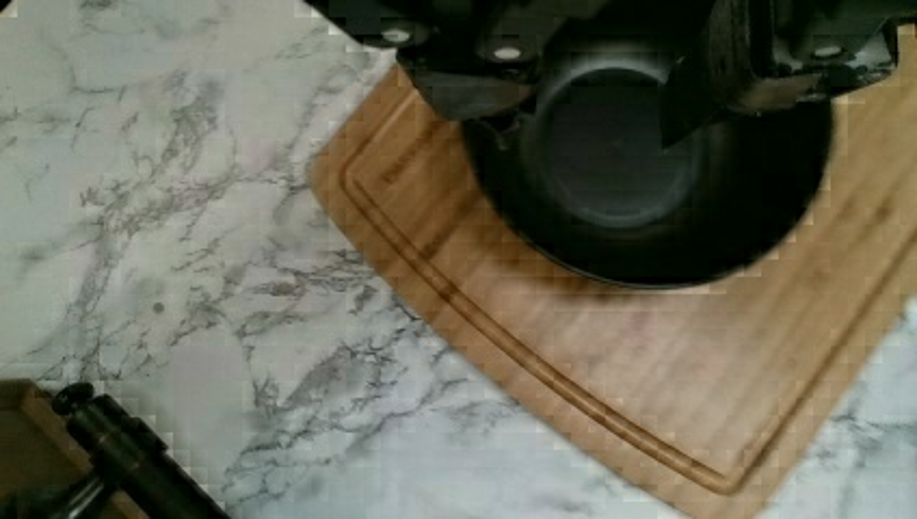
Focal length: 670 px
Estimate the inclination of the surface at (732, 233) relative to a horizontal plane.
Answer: Around 67 degrees
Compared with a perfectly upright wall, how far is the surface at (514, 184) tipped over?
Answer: Around 30 degrees
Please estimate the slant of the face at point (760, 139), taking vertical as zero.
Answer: Around 27 degrees
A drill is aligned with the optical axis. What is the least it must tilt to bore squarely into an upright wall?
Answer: Around 81 degrees
